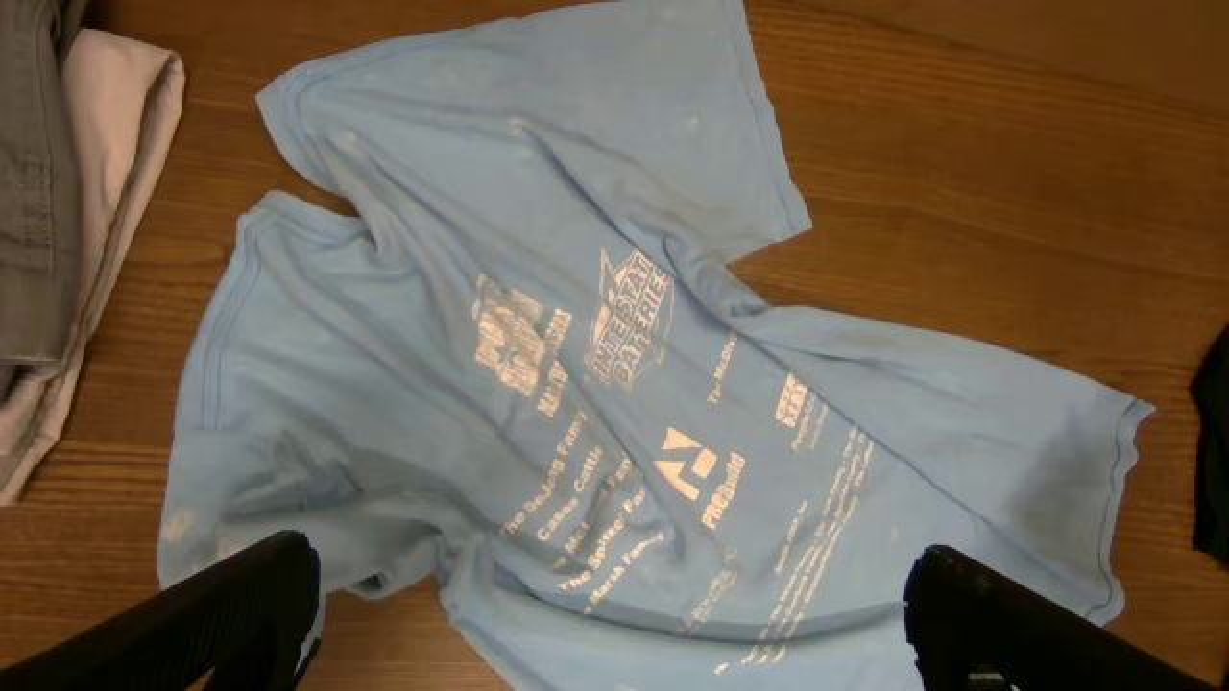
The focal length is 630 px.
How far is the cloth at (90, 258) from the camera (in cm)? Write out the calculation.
True span: about 22.3 cm
Opposite edges: (56, 440), (131, 42)
Apparent span = sqrt((131 - 56)^2 + (440 - 42)^2) = 405 px
Distance from the camera = focal length * true span / apparent span = 630 * 22.3 / 405 = 34.7 cm
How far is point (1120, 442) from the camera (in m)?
0.531
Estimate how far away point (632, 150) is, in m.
0.447
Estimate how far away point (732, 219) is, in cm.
46.0
